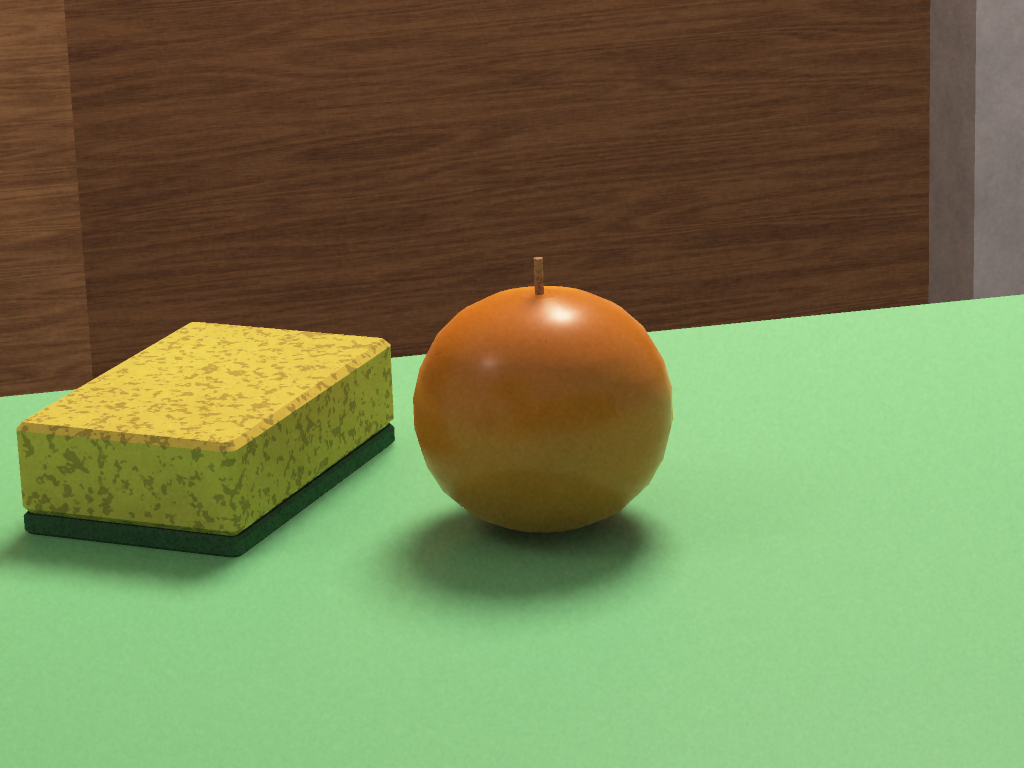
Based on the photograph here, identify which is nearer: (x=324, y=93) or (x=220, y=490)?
(x=220, y=490)

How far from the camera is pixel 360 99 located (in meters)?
3.12

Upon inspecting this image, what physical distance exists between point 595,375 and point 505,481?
1.48 inches

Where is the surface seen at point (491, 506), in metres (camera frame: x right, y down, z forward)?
(-0.006, 0.033, 0.872)

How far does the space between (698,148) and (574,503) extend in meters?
2.39

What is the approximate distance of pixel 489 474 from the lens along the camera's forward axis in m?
0.86

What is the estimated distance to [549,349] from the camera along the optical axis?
86.0 centimetres

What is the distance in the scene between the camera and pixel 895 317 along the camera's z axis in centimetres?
108.2

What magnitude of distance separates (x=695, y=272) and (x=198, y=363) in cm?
235.0

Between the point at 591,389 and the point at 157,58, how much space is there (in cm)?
223.8

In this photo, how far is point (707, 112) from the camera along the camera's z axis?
3231mm

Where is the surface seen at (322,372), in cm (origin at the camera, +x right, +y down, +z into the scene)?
(-5.5, -0.3, 93.2)

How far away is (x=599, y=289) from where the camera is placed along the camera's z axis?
3.25 m

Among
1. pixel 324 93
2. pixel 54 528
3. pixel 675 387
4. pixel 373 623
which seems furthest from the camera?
pixel 324 93

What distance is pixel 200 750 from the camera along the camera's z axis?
0.76 meters

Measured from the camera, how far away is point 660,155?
3.23m

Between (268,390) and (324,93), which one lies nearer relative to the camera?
(268,390)
